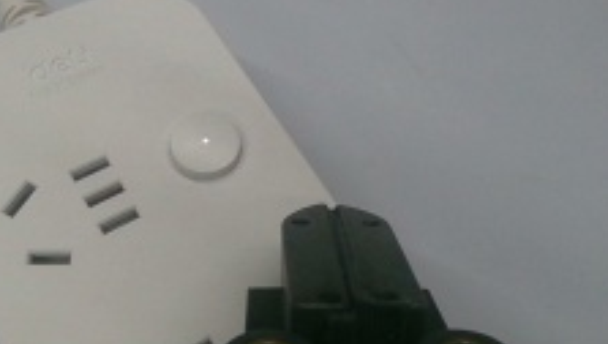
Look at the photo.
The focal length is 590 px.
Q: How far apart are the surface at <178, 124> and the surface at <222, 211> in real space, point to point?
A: Around 20 mm.
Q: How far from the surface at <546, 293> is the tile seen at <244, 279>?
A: This photo doesn't show any tile.
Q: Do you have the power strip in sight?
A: Yes.
